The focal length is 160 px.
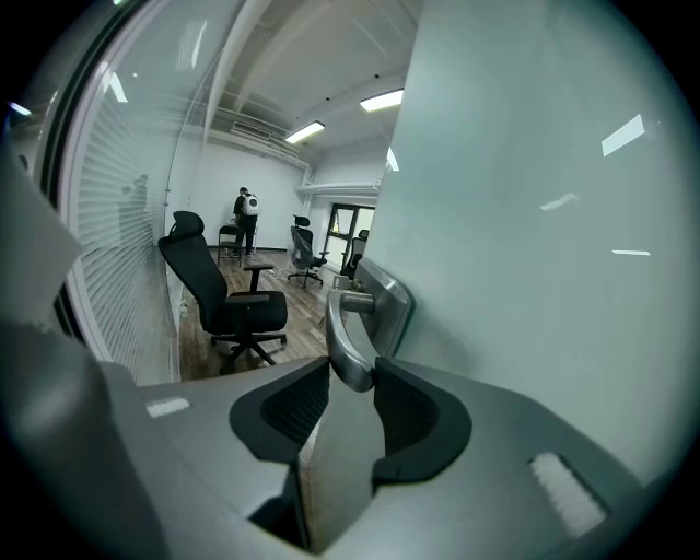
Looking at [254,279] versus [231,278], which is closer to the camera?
[254,279]

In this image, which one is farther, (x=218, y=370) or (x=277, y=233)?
(x=277, y=233)

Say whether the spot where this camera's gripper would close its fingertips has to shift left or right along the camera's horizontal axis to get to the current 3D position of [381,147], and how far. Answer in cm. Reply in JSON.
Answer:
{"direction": "right", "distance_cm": 58.6}

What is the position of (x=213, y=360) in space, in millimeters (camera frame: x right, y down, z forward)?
(-1045, 635, 956)

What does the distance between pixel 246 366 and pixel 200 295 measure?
0.634 meters

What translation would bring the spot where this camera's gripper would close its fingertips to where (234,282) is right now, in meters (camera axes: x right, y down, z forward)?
(-1.698, 0.039, 2.002)

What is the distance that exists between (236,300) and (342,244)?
3.416m

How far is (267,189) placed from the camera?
3548mm

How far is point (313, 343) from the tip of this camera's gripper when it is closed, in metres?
1.518

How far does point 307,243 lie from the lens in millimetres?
2410

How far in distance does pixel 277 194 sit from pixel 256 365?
4035mm

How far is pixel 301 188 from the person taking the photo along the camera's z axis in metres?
3.854

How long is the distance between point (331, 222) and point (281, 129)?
2.499 m

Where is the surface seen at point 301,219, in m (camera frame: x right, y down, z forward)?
(-0.748, -0.840, 2.306)

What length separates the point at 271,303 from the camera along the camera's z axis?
1.132m

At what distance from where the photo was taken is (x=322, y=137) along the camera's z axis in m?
3.107

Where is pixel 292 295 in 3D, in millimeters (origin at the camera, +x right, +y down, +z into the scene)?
(-841, 274, 2249)

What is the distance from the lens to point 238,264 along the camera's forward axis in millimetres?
2769

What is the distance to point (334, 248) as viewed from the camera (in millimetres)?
4214

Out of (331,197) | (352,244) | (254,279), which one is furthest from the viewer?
(331,197)

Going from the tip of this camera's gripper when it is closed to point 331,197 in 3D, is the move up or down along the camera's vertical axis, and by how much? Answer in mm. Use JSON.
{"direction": "up", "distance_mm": 1984}

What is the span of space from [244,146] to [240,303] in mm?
4052

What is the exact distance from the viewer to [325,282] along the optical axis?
3.002 metres

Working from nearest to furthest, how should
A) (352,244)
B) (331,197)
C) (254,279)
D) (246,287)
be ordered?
(254,279), (246,287), (352,244), (331,197)

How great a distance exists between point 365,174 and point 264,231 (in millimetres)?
2791

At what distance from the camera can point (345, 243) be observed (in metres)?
3.988

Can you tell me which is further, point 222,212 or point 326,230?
point 326,230
